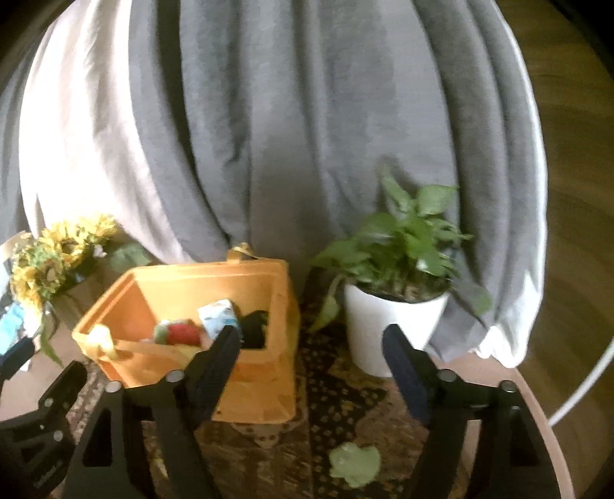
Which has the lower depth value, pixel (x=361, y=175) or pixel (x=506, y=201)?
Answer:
pixel (x=506, y=201)
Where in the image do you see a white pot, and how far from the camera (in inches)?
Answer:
(x=371, y=331), 10.8 inches
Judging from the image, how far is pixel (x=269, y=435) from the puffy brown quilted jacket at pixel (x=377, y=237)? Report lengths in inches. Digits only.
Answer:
no puffy brown quilted jacket in this image
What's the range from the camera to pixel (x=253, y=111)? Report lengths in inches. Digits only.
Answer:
9.9
